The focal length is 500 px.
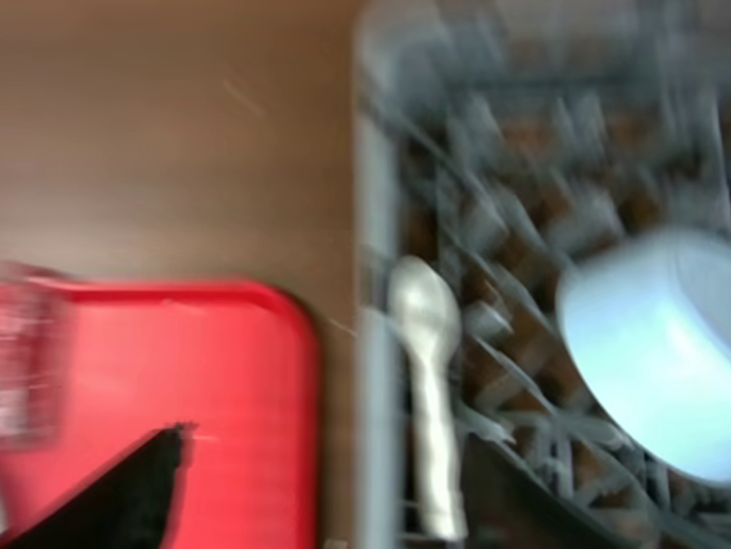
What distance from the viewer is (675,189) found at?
1.100 feet

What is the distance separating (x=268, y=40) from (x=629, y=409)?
361 mm

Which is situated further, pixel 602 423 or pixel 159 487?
pixel 602 423

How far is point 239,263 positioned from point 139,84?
0.183 m

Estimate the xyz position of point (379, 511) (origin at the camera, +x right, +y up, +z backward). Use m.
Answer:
(0.006, -0.108, -0.226)

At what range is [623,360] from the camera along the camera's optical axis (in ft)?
0.765

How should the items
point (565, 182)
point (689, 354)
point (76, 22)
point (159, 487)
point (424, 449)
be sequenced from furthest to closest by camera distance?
point (76, 22) → point (565, 182) → point (424, 449) → point (689, 354) → point (159, 487)

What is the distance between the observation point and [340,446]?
327 mm

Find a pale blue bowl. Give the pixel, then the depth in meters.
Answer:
(672, 351), 0.221 meters

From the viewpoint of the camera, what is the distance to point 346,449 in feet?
1.073

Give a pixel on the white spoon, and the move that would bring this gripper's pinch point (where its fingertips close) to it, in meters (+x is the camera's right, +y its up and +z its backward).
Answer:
(428, 383), offset (0.047, -0.032, -0.212)

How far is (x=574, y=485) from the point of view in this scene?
1.012 feet

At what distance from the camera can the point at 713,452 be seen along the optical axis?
0.226 metres

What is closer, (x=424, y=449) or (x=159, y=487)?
(x=159, y=487)

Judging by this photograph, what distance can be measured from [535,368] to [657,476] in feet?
0.287

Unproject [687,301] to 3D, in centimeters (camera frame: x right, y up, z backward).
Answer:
(13.7, -1.1, -22.5)

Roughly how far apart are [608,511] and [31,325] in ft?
1.304

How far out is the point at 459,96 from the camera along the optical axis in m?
0.334

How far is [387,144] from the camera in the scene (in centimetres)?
26.5
